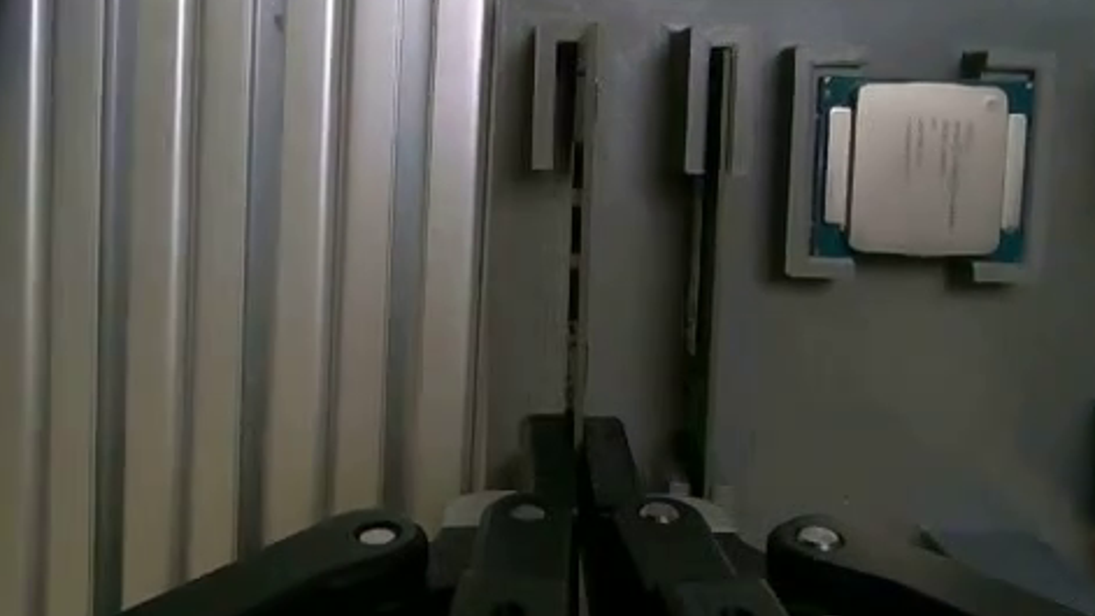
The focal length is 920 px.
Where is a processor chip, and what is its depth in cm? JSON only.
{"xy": [928, 140], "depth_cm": 22.1}
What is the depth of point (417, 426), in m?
0.248
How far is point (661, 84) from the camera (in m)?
0.236
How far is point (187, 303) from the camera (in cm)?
24.9
